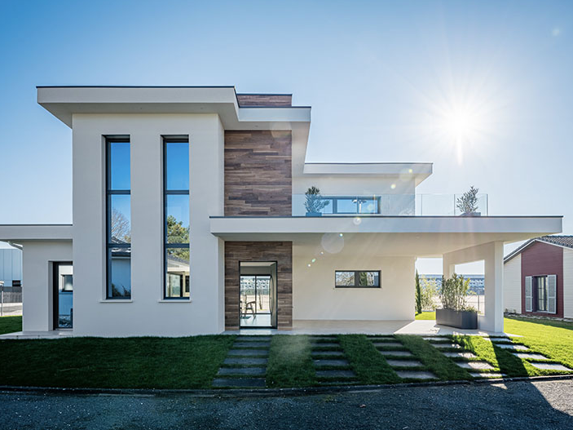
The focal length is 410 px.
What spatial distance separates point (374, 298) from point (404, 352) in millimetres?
6375

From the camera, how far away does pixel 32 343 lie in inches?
395

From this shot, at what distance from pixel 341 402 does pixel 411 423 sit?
1.31 m

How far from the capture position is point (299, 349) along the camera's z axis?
9631mm

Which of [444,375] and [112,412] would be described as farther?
[444,375]

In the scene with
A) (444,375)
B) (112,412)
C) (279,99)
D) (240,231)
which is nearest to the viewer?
(112,412)

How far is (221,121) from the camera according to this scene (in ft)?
39.1

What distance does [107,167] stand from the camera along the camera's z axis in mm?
11380

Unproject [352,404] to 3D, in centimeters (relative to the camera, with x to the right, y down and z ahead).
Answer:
(107, 306, 668)

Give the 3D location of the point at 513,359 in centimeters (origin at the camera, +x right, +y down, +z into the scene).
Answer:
(504, 320, 922)

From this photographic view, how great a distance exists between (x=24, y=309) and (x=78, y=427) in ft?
24.5

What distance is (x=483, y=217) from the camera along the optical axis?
10.8 meters

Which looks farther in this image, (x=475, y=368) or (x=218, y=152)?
(x=218, y=152)

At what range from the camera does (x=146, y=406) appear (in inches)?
257

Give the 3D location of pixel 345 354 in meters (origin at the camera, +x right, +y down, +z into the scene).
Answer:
(1.32, 3.13, 9.28)

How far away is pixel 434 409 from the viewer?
6.43 meters

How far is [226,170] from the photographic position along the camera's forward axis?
12.6 meters

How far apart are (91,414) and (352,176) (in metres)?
12.9

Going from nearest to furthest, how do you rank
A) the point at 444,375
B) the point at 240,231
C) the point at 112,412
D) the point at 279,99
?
the point at 112,412
the point at 444,375
the point at 240,231
the point at 279,99

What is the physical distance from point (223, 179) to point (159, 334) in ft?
15.7

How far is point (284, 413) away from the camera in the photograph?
6254 millimetres

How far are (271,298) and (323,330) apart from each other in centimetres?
292
